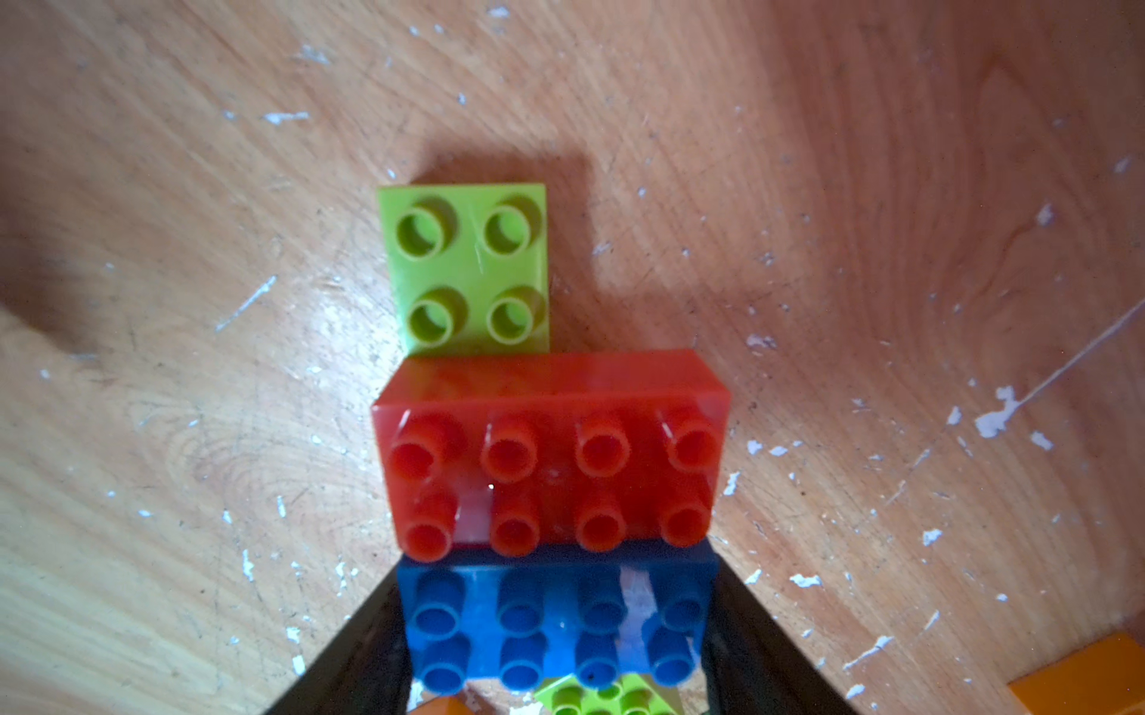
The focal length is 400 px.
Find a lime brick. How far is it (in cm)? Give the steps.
Location: (467, 236)
Endpoints: (389, 271), (547, 268)
Apparent span = √((547 − 389)² + (271 − 268)²) = 158 px
True span ≈ 3.1 cm
Depth = focal length × true span / apparent span = 400 × 3.1 / 158 = 7.8 cm
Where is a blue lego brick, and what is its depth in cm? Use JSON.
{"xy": [630, 612], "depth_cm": 7.9}
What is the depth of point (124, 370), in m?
0.10
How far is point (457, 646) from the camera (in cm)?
6.9
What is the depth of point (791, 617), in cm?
15.2
